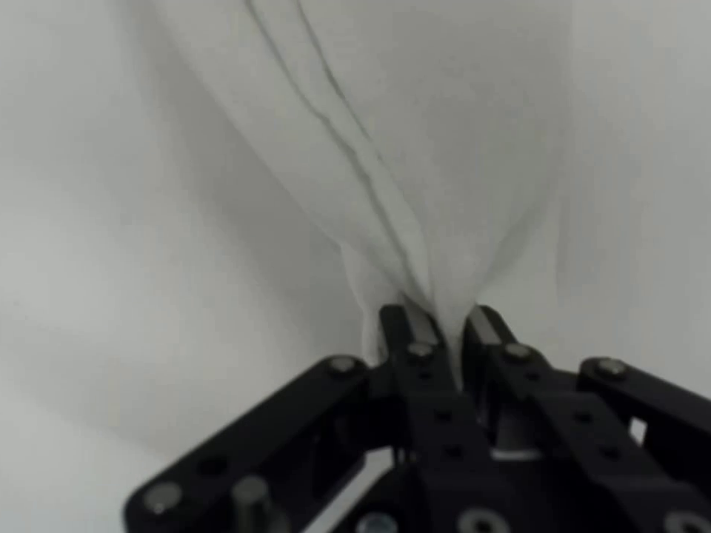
Point x=620, y=332 sits 0.26 m from the camera.
In terms of distance to the camera, between point x=639, y=386 and point x=602, y=354 the larger belongs to point x=602, y=354.
The depth of point x=88, y=514 is 0.25 m.
Point x=302, y=333 lies at roughly 0.24 m from the camera.
The 3D distance between point x=625, y=357 and point x=302, y=333 comes to 0.15 m.
As far as I can tell, point x=654, y=153 is 0.24 m from the camera.
